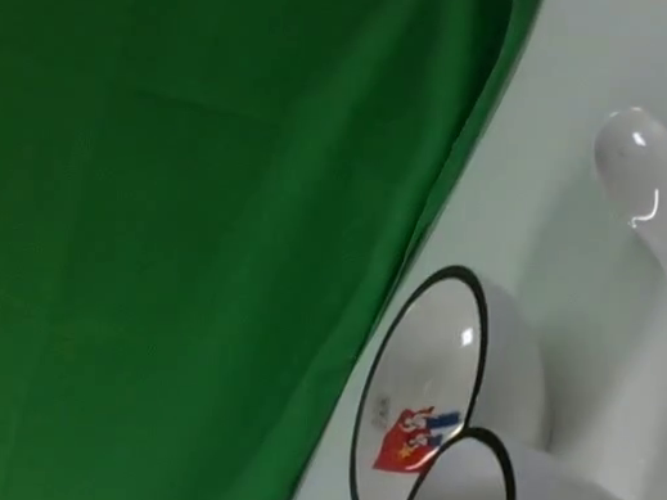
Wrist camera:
From where this photo was taken, how far away is the spot at pixel column 22, row 14? Use mm. Number only. 612
From the camera, how far is the spot at pixel column 612, row 192? Use mm. Number only. 441
Determine whether the spot at pixel column 549, row 402 or the spot at pixel column 329, row 323 is closer to the camera. spot at pixel column 549, row 402
please estimate depth for the spot at pixel column 312, row 465
Use mm. Number only. 699
Distance of the spot at pixel column 43, row 334 from the lens? Use mm. Number only. 663
If you measured straight from the spot at pixel column 22, row 14 to the spot at pixel column 133, row 269 with a ruler, what would you get? Use mm. Number only. 142
Need depth of the spot at pixel column 133, row 269 from the camera. Use mm. Number only. 658
